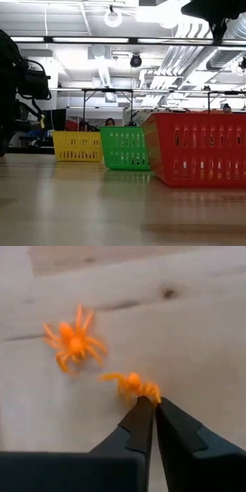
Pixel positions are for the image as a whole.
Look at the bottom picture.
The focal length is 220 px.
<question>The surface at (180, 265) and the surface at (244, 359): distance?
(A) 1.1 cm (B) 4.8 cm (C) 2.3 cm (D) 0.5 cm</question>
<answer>B</answer>
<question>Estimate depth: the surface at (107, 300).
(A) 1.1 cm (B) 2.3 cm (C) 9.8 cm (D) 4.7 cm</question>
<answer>C</answer>
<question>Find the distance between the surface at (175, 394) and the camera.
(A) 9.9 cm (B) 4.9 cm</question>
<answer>A</answer>
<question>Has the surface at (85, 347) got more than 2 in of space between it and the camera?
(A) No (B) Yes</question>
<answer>B</answer>
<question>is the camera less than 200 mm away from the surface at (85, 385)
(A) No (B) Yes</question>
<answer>B</answer>
